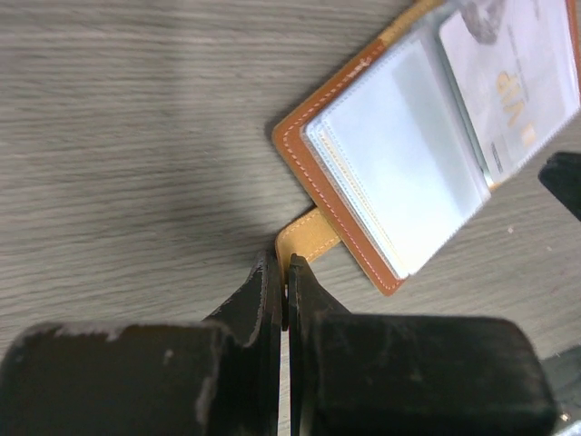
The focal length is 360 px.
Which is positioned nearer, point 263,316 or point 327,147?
point 263,316

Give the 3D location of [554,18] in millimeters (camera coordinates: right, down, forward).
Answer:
(120, -92, 161)

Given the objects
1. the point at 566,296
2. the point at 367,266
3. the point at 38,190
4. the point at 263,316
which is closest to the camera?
the point at 263,316

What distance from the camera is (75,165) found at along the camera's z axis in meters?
0.112

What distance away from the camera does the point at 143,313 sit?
0.452ft

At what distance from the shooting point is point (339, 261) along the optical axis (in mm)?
169

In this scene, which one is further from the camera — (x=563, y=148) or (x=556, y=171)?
(x=563, y=148)

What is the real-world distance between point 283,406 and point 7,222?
0.149m

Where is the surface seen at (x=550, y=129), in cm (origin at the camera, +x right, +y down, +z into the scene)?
(13.4, -4.7, 18.2)

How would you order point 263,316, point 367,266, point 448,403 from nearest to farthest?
point 448,403 → point 263,316 → point 367,266

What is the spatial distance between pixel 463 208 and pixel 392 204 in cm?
4.4

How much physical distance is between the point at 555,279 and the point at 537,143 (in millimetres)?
129

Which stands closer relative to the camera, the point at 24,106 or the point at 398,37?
the point at 24,106

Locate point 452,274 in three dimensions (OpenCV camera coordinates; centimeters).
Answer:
(9.4, 3.2, 20.6)

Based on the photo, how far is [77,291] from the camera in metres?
0.125

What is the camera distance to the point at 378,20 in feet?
0.449

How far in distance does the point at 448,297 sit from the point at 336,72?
149 millimetres

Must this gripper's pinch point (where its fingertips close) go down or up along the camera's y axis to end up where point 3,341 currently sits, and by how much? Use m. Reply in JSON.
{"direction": "down", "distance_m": 0.024}

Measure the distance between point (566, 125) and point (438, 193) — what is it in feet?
0.348

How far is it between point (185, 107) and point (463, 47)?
113 millimetres

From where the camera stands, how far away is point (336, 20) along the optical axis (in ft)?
0.428

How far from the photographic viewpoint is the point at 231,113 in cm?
12.6

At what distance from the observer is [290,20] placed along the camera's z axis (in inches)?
4.88

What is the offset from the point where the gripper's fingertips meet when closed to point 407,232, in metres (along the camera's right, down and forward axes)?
(0.058, -0.013, 0.018)

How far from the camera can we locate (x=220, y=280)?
147 mm

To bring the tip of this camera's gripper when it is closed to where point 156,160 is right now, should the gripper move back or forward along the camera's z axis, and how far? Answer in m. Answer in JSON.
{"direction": "back", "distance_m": 0.028}

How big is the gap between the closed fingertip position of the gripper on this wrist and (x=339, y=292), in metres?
0.042
